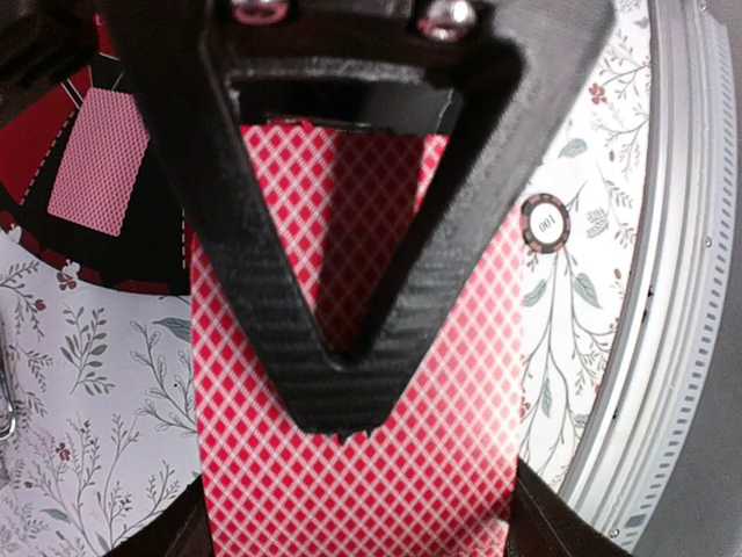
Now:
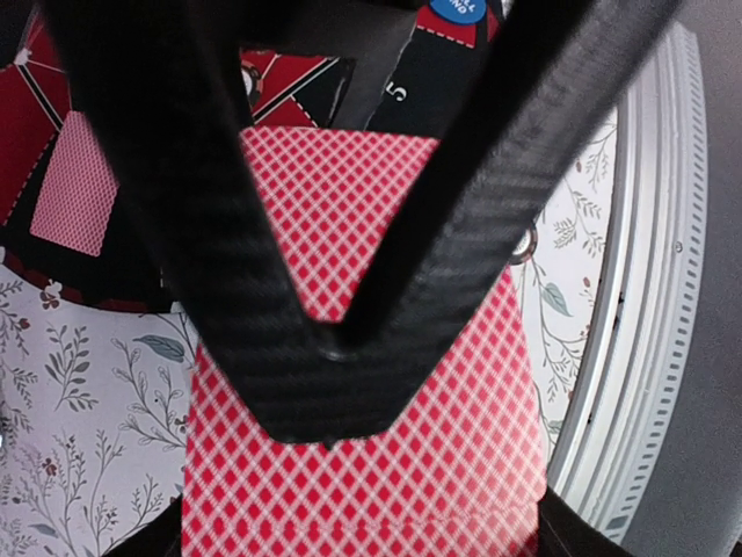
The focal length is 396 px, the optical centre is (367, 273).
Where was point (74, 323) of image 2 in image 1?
[92, 304]
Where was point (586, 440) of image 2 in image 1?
[610, 435]
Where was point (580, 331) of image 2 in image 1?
[609, 323]
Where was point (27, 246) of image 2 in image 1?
[44, 225]
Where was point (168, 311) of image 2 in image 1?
[189, 293]
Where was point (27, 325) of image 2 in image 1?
[43, 306]
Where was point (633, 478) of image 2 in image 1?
[654, 476]
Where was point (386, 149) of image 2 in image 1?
moved
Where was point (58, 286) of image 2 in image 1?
[76, 266]
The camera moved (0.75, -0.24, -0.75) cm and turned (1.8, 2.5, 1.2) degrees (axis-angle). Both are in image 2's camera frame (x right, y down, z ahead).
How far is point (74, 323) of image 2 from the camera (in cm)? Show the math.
Match in image 1: (92, 304)
Lens distortion: too large to triangulate
Depth ≈ 20.7 cm
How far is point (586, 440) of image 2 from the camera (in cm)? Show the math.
Match in image 1: (610, 435)
Lens distortion: too large to triangulate
Depth ≈ 26.8 cm
